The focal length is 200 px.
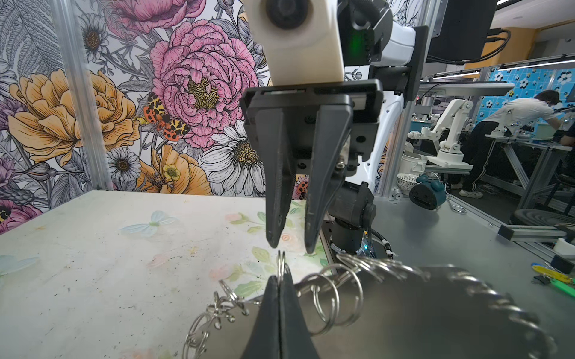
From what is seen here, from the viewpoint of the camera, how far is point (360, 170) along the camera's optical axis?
1.278ft

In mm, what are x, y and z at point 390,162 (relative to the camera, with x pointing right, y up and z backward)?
(387, 33, -706)

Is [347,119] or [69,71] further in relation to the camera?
[69,71]

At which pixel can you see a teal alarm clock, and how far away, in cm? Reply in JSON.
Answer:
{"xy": [427, 191], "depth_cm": 63.1}

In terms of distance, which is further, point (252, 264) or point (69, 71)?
point (69, 71)

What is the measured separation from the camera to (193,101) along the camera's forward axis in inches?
25.70

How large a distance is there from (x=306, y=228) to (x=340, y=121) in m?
0.06

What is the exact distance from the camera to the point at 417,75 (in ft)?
1.29

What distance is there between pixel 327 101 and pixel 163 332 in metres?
0.35

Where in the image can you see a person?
(522, 112)

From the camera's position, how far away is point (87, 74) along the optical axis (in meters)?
0.62

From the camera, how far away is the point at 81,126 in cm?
64.0

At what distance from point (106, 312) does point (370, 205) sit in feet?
1.49

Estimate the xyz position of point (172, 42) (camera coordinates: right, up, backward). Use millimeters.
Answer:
(-322, 362, -601)

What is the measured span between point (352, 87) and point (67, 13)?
85.3cm

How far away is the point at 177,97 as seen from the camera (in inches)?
25.52

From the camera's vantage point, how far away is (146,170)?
72.0 centimetres

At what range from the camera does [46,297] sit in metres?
0.31

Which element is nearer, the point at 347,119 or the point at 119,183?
the point at 347,119
